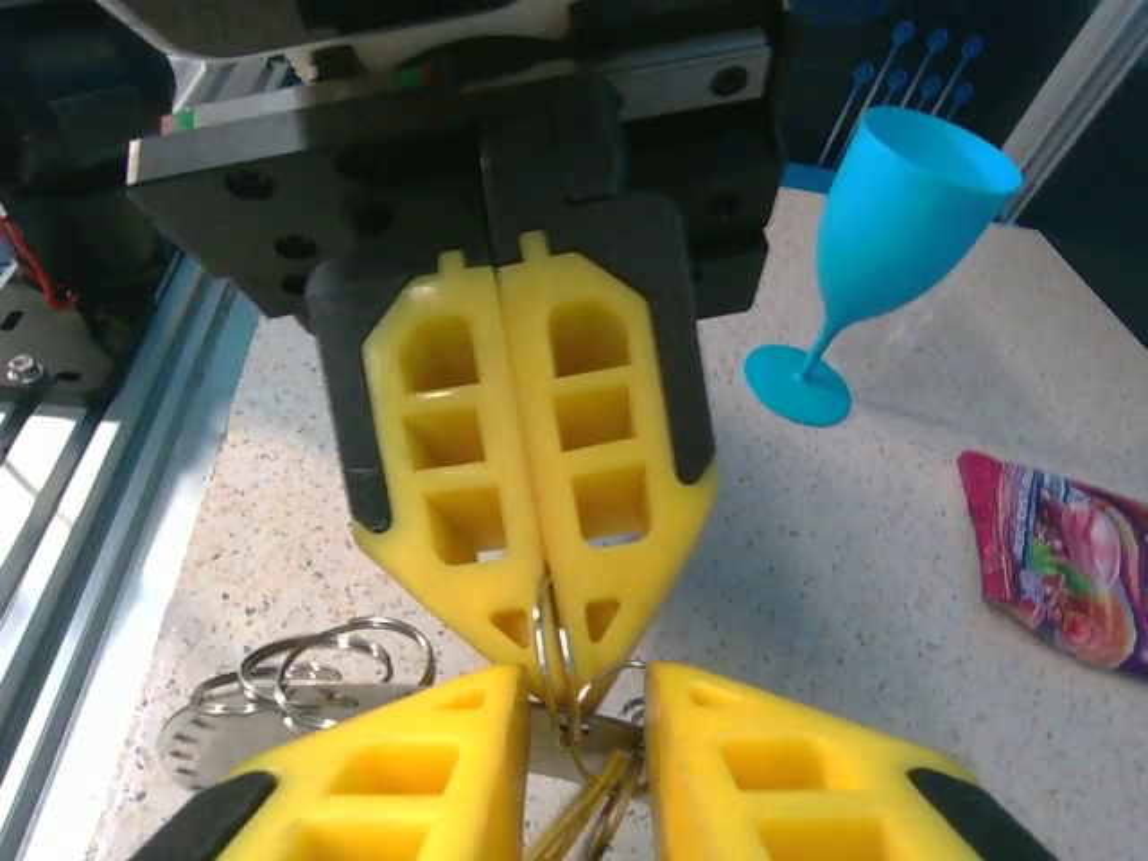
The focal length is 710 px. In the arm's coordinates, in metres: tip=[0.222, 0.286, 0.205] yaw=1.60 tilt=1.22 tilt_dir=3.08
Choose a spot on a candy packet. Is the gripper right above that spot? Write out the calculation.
Candy packet: pixel (1062, 539)
Going straight down, the gripper lands at: (587, 698)
Offset right in the picture ≈ 0.307 m
Offset up in the picture ≈ 0.181 m
Picture right, in the arm's axes = (cos(yaw), sin(yaw)) = (cos(1.60), sin(1.60)) = (-0.029, 1.000)
Picture up, in the arm's axes = (-sin(yaw), cos(yaw)) = (-1.000, -0.029)
Move = offset right × picture right + offset up × picture up = 0.307 × (-0.029, 1.000) + 0.181 × (-1.000, -0.029) = (-0.190, 0.302) m
Target = tip + move = (0.222, 0.286) + (-0.190, 0.302) = (0.032, 0.588) m
Distance to move = √((-0.190)² + 0.302²) = 0.357 m
Lined up (within 0.02 m)? 0.357 ≥ 0.02, so no
